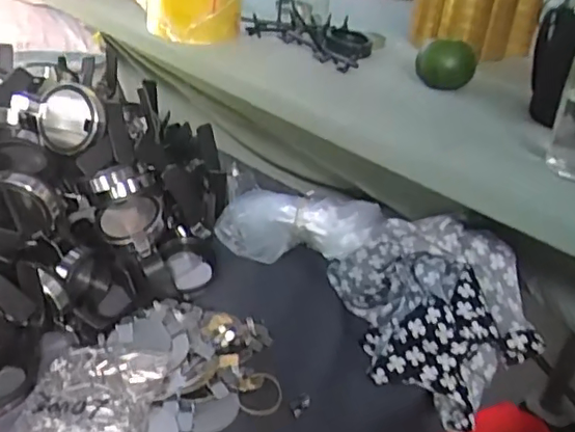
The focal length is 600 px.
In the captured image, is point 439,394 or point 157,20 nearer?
point 439,394

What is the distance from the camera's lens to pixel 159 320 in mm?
576

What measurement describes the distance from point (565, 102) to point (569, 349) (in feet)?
1.484

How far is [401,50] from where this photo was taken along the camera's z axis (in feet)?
2.925

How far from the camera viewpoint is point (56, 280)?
569 millimetres

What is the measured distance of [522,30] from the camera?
0.912m

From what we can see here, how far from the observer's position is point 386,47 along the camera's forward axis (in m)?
0.919

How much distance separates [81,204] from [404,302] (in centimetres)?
35.4

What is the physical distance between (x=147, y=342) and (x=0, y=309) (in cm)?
13.5

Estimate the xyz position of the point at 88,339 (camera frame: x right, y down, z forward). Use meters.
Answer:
(-0.190, 0.118, 0.576)

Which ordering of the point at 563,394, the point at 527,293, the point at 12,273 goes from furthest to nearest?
1. the point at 563,394
2. the point at 527,293
3. the point at 12,273

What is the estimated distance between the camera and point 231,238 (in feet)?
2.363

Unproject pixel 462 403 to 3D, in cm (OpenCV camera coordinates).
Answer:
(16.5, 17.6, 56.7)

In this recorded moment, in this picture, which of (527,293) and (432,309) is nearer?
(432,309)

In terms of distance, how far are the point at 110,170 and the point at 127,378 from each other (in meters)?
0.217

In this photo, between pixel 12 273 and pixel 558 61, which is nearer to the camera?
pixel 12 273

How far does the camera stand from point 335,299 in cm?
65.5

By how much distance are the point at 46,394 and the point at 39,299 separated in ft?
0.310

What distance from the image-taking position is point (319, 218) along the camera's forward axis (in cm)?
69.5

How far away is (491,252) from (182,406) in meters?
0.344

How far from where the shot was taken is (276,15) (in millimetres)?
979

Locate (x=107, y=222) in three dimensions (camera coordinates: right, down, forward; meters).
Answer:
(-0.184, 0.007, 0.616)

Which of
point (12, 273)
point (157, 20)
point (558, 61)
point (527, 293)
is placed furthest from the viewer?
point (157, 20)
